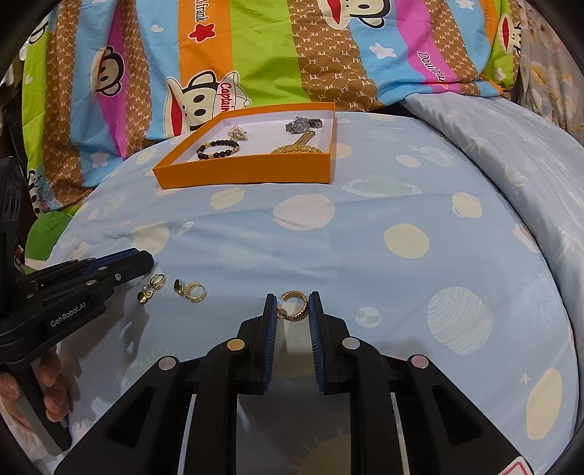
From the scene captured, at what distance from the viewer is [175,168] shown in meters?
0.219

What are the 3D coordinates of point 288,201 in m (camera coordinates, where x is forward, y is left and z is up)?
(0.193, 0.004, 0.038)

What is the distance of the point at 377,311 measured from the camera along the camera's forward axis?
12.0 cm

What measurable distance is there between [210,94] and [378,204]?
46.2 centimetres

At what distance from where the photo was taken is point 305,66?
377 mm

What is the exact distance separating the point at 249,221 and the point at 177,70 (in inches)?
19.30

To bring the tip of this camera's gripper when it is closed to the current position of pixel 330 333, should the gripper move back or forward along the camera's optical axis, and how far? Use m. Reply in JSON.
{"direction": "back", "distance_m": 0.046}

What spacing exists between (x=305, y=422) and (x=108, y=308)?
0.582 ft

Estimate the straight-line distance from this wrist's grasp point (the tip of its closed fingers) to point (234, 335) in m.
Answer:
0.039

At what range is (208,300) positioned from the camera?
5.45 inches

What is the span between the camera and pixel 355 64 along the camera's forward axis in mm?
368

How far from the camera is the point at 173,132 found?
17.16 inches

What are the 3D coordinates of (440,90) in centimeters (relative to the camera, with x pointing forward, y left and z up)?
(33.4, -32.7, 34.5)

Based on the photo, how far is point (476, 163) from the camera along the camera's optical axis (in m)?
0.204

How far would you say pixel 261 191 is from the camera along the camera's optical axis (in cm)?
20.8

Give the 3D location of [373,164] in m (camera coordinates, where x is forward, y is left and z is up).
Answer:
(0.220, -0.085, 0.087)

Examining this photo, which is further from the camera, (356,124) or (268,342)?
(356,124)

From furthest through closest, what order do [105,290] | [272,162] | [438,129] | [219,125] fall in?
[219,125] → [438,129] → [272,162] → [105,290]

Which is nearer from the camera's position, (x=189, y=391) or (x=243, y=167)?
(x=189, y=391)

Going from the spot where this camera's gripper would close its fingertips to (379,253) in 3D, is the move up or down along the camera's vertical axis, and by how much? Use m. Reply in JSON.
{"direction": "up", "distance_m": 0.031}

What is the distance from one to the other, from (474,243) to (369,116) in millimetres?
301

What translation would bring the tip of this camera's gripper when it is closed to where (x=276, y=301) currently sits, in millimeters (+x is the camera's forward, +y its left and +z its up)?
(-9, 10, 6)

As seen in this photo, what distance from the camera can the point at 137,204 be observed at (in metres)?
0.239

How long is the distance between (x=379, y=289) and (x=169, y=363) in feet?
0.384

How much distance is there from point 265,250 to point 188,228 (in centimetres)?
8.1

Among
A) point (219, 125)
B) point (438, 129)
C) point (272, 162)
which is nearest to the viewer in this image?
point (272, 162)

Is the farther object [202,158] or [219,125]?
[219,125]
